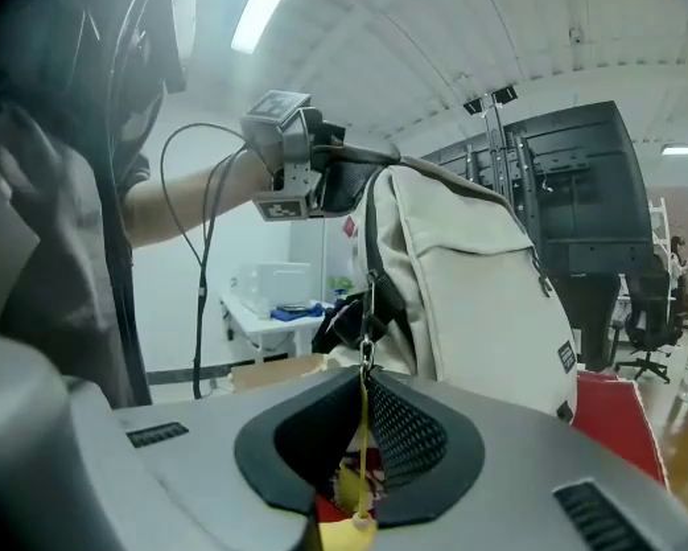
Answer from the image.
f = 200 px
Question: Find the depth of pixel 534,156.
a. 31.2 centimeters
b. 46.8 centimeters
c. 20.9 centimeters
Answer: b.

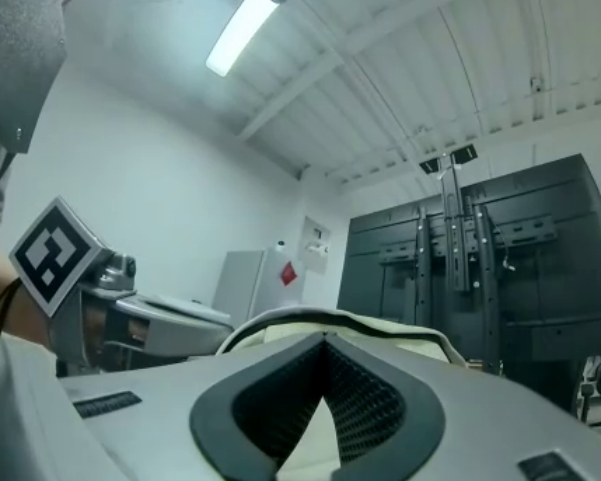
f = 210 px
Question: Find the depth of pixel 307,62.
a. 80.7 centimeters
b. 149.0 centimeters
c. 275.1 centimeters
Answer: b.

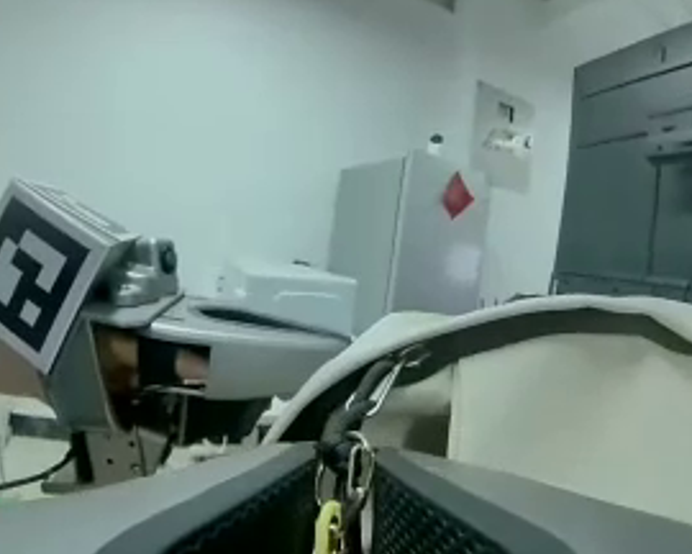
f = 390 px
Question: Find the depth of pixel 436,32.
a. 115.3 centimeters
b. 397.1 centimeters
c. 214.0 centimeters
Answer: c.

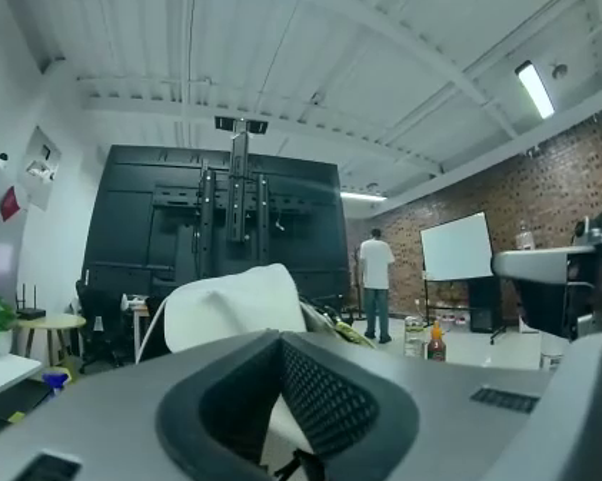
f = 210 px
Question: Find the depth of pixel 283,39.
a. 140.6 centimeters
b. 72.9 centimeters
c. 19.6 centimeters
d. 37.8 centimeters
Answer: a.

